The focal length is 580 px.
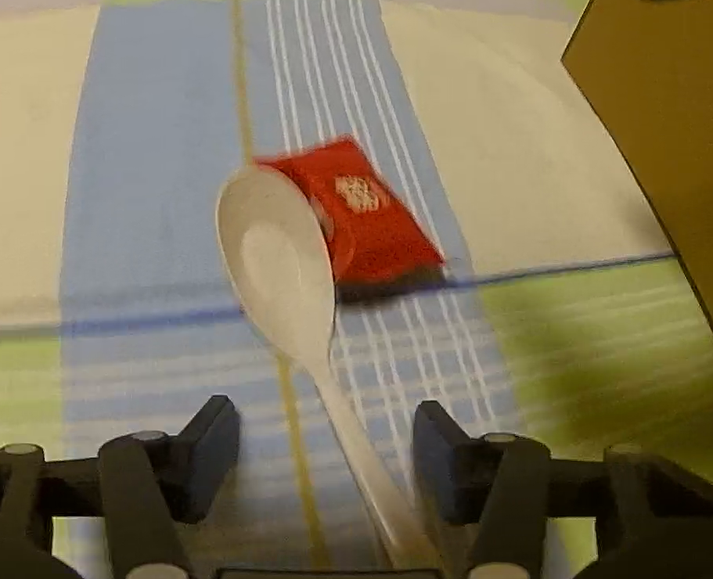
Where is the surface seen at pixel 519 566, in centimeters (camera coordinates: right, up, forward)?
(2.1, -3.5, 6.7)

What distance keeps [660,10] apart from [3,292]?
291 millimetres

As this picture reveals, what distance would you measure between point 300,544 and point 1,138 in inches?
8.03

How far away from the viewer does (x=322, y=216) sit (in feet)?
0.662

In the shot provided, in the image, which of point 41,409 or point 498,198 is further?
point 498,198

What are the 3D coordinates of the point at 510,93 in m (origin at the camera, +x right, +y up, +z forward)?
(0.080, 0.101, 0.288)

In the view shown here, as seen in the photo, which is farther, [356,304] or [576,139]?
[576,139]

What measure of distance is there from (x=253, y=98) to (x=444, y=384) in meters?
0.150

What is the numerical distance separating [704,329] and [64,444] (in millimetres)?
255

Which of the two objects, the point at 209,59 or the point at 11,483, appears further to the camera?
the point at 209,59

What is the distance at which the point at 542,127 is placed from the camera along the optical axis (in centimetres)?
27.9

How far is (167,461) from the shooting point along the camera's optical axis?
0.111m

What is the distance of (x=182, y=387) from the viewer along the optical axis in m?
0.184

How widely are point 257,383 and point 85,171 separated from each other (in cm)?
11.3

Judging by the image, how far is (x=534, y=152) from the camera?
0.268m

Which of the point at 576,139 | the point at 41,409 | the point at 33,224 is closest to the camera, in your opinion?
the point at 41,409

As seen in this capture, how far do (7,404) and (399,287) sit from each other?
0.471 ft

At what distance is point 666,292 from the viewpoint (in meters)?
0.238

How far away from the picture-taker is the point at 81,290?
0.194 m

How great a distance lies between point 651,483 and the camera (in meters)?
0.088

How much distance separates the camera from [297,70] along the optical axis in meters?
0.269

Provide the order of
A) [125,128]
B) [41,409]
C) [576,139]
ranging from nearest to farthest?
1. [41,409]
2. [125,128]
3. [576,139]

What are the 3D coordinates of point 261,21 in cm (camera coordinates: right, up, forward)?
(-4.8, 13.9, 28.4)
